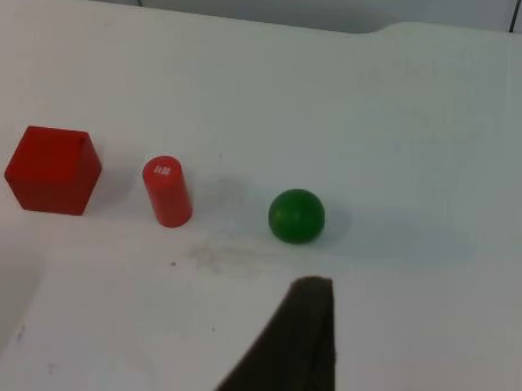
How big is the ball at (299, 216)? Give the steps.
Actual span ~ 4.2 cm
Edge pixels: (269, 216), (324, 216)
Span in the image = 324 - 269 = 55 px
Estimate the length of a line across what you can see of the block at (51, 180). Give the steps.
Actual span ~ 6.5 cm
Edge pixels: (48, 211), (57, 129)
Span in the image = sqrt((57 - 48)**2 + (211 - 129)**2) = 82 px
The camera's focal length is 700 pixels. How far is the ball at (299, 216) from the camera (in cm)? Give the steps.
Depth = focal length * actual span / span in the image = 700 * 4.2 / 55 = 53.5 cm
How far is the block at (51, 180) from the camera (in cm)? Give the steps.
Depth = focal length * actual span / span in the image = 700 * 6.5 / 82 = 55.5 cm
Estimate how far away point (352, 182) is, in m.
0.596
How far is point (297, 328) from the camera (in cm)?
9.4
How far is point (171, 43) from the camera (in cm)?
69.3
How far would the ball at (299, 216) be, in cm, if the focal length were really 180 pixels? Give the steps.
Depth = focal length * actual span / span in the image = 180 * 4.2 / 55 = 13.7 cm
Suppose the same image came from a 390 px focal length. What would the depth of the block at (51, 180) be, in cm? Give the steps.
Depth = focal length * actual span / span in the image = 390 * 6.5 / 82 = 30.9 cm
